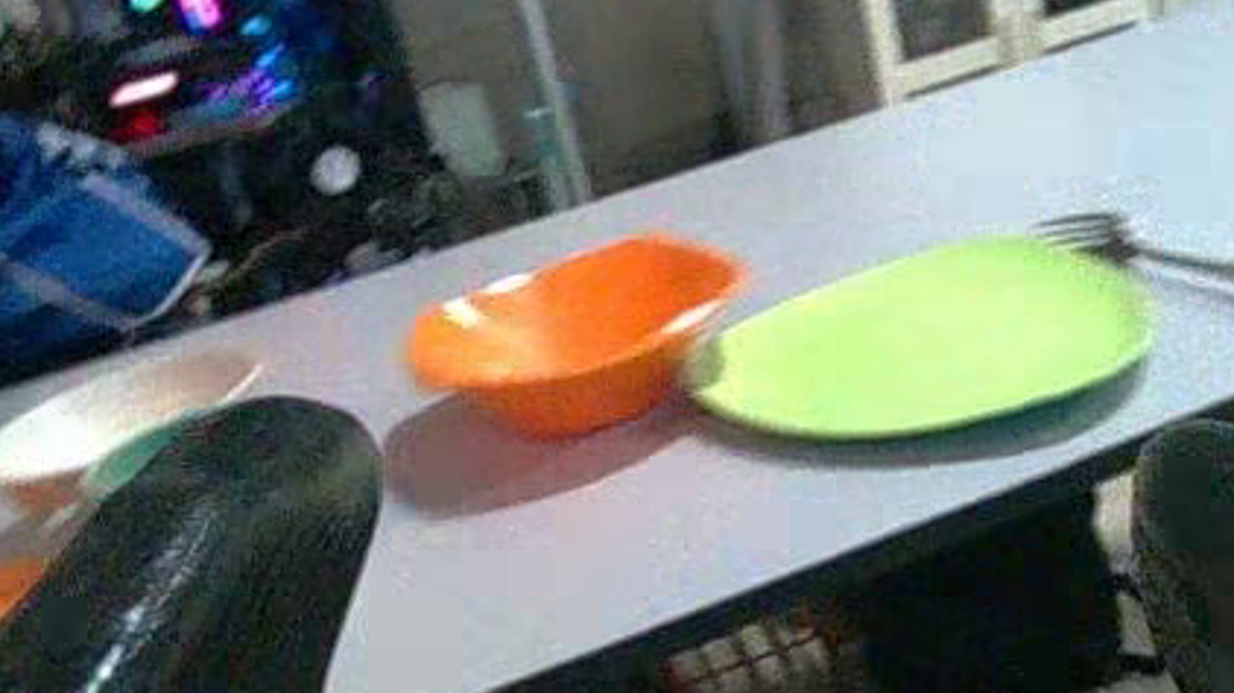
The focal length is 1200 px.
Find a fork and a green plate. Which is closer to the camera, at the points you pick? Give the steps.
Fork: at (1100, 232), depth ≈ 64.2 cm
Green plate: at (972, 331), depth ≈ 58.2 cm
Comparison: 58.2 < 64.2
Closer to the camera: green plate
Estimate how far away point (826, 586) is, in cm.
42.9
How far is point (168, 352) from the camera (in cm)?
95.7
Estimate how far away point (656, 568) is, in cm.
45.1
